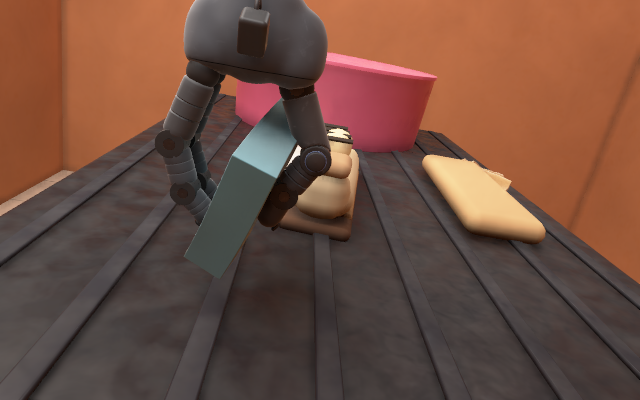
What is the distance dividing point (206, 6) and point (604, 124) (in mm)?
2906

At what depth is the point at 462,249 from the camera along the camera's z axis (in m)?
0.64

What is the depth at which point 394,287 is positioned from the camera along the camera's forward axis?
1.701 feet

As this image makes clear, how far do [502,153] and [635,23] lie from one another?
0.95 m

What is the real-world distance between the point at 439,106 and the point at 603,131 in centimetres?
98.5

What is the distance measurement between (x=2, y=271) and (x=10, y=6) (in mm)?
2086

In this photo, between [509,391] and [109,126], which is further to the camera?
[109,126]

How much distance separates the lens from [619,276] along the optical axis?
2.203 ft

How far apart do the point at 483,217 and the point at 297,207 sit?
0.29 meters

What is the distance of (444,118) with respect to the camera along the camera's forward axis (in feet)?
8.59

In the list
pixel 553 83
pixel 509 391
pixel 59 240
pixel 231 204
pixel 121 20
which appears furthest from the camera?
pixel 553 83

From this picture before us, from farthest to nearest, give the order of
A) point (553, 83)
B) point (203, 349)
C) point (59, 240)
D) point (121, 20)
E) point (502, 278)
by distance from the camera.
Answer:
point (553, 83), point (121, 20), point (502, 278), point (59, 240), point (203, 349)

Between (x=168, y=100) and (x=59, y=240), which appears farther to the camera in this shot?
(x=168, y=100)

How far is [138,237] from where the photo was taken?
508 millimetres

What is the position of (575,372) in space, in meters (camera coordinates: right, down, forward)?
(0.239, 0.162, 0.429)

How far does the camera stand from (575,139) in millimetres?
2677

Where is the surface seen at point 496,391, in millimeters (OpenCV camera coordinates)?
(148, 160, 383)

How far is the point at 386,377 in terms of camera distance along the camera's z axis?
0.38 m

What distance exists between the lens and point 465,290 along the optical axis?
1.781ft

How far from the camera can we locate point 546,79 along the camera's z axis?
2.56 m

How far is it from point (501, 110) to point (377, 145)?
175.7 cm

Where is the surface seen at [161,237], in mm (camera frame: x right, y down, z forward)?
(-184, 43, 530)
